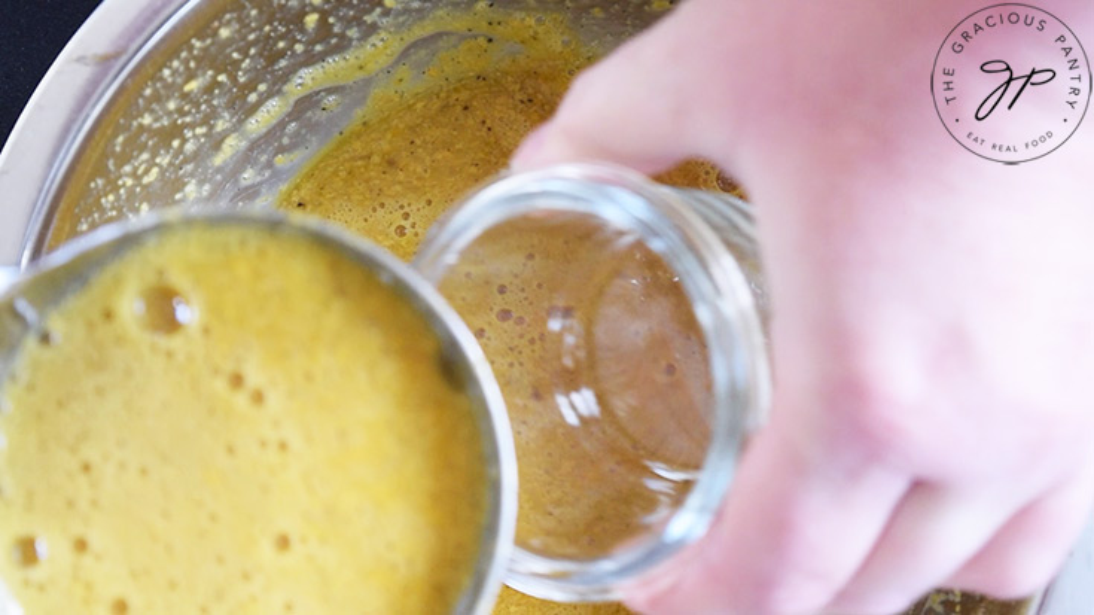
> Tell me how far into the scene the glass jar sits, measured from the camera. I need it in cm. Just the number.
27.4
